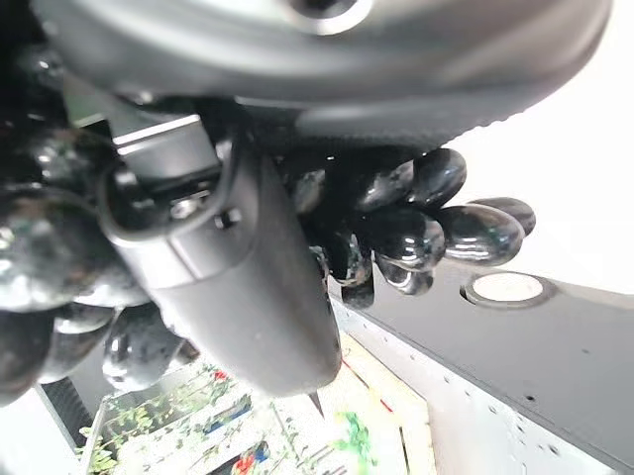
Depth order question: does the spot at pixel <302, 362> come after the spot at pixel <133, 192> going away from the camera?
(A) Yes
(B) No
Answer: (A) Yes
Need depth of the spot at pixel <10, 151> from the camera.
(A) 10.4 centimeters
(B) 6.2 centimeters
Answer: (B) 6.2 centimeters
For this image, determine the depth of the spot at pixel <182, 259>.
(A) 3.4 centimeters
(B) 5.3 centimeters
(C) 2.2 centimeters
(D) 8.3 centimeters
Answer: (B) 5.3 centimeters
What's the distance from my viewpoint to the spot at pixel <5, 340>?
(A) 3.0 centimeters
(B) 6.1 centimeters
Answer: (B) 6.1 centimeters
Out of the spot at pixel <325, 153> and the spot at pixel <327, 130>, which is closer in?
(A) the spot at pixel <325, 153>
(B) the spot at pixel <327, 130>
Answer: (B) the spot at pixel <327, 130>
